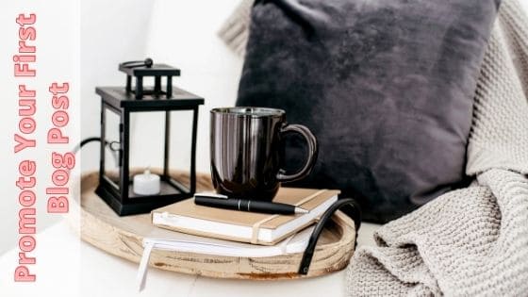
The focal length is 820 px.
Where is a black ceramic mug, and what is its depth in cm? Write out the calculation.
Location: (253, 152)
Edge pixels: (211, 150), (316, 155)
Size in the image = sqrt((316 - 211)^2 + (155 - 150)^2) = 105 px
Real size: about 12.1 cm
Depth = focal length * real size / size in the image = 820 * 12.1 / 105 = 94.5 cm
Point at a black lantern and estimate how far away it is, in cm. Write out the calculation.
Location: (123, 143)
Edge pixels: (137, 213), (150, 60)
Size in the image = sqrt((150 - 137)^2 + (213 - 60)^2) = 154 px
Real size: about 19.7 cm
Depth = focal length * real size / size in the image = 820 * 19.7 / 154 = 104.9 cm
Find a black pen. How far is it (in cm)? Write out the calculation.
Location: (246, 205)
Edge pixels: (194, 198), (307, 211)
Size in the image = sqrt((307 - 194)^2 + (211 - 198)^2) = 114 px
Real size: about 12.8 cm
Depth = focal length * real size / size in the image = 820 * 12.8 / 114 = 92.1 cm
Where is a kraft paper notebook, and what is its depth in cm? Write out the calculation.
Location: (246, 220)
Edge pixels: (156, 225), (337, 199)
Size in the image = sqrt((337 - 156)^2 + (225 - 199)^2) = 183 px
Real size: about 19.9 cm
Depth = focal length * real size / size in the image = 820 * 19.9 / 183 = 89.2 cm
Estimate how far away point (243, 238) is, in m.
0.873
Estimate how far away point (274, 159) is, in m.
0.962
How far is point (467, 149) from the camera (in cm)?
107.6
